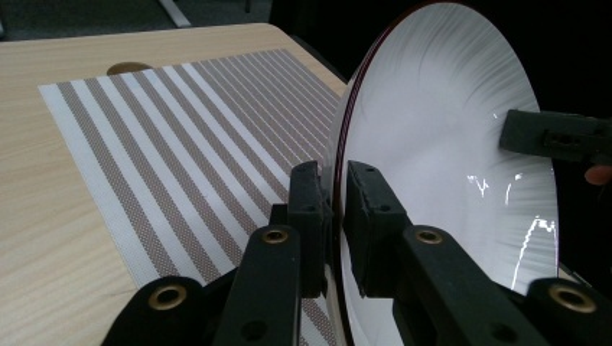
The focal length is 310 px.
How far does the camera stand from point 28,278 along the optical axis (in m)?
0.189

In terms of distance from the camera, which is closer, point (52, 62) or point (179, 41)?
point (52, 62)

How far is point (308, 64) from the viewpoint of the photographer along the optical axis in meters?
0.455

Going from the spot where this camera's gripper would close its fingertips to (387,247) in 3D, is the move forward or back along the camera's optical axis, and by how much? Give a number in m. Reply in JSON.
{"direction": "back", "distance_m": 0.039}

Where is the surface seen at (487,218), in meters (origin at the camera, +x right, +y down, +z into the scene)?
(0.108, 0.027, 0.186)

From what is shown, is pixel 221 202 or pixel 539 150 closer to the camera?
pixel 539 150

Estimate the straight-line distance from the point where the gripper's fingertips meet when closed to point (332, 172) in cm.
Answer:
2.2

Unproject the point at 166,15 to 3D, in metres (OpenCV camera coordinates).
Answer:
(-0.736, -0.837, 1.644)

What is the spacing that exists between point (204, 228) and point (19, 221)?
0.119 metres

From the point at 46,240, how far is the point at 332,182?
0.216m

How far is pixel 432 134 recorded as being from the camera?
0.567 ft

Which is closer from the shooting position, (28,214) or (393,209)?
(393,209)

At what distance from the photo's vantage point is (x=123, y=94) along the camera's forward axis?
1.024 feet

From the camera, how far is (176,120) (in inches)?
12.16

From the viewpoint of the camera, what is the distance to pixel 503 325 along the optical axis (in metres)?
0.047

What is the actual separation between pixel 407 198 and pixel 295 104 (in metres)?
0.246

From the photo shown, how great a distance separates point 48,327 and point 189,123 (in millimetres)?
195

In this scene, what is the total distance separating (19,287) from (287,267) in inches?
8.42

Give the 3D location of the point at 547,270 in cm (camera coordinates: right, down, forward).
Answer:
(13.9, 5.6, 17.9)

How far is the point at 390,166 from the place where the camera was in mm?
158

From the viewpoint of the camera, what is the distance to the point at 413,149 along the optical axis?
16.7 centimetres

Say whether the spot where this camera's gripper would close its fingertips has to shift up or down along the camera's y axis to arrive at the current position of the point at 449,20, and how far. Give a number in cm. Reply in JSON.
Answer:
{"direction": "up", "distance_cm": 7.8}

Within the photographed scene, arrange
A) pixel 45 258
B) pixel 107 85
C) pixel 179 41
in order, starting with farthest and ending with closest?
pixel 179 41 > pixel 107 85 > pixel 45 258

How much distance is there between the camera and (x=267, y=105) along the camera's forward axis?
14.35 inches

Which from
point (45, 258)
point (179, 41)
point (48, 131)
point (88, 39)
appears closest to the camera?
point (45, 258)

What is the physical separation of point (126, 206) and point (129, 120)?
98 mm

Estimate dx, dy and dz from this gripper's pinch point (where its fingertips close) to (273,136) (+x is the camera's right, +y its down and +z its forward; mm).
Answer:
(-44, -47, 219)
